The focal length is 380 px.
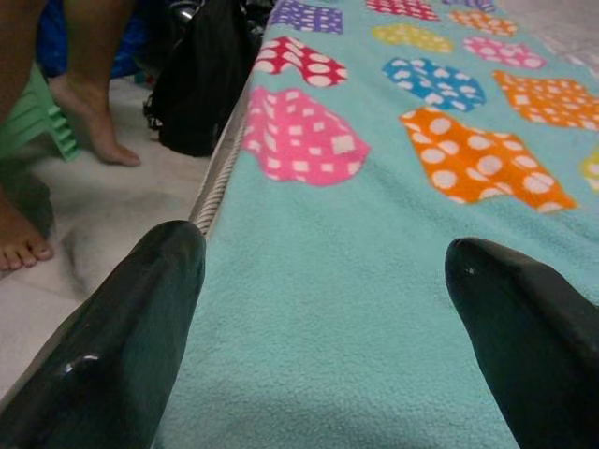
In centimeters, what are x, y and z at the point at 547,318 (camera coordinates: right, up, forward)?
(4.1, -1.6, 6.3)

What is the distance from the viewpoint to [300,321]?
0.194 metres

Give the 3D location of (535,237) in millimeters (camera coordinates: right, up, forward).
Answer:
(166, -10, 270)

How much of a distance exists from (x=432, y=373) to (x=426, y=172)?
0.585 feet

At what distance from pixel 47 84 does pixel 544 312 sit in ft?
3.292

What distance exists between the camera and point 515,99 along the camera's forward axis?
461 mm

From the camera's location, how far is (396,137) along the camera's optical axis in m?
0.348

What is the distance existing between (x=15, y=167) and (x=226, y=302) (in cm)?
91.6

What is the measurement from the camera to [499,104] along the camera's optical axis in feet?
1.455

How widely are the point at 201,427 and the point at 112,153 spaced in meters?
0.851

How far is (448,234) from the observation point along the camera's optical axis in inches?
10.24

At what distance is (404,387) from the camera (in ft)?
0.582

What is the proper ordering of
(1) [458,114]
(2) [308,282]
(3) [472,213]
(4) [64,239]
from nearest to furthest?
(2) [308,282], (3) [472,213], (1) [458,114], (4) [64,239]

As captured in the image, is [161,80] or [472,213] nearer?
[472,213]

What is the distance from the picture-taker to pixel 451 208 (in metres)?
0.282

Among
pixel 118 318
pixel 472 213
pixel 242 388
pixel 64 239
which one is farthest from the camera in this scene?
pixel 64 239

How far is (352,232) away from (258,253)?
6.5 centimetres

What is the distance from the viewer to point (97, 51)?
0.775 meters

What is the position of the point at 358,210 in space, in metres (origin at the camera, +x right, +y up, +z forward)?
(0.039, 0.009, 0.267)

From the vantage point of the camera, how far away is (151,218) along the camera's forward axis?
817 mm

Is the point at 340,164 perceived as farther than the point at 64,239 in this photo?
No

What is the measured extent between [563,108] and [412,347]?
1.401ft

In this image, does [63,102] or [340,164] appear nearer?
[340,164]
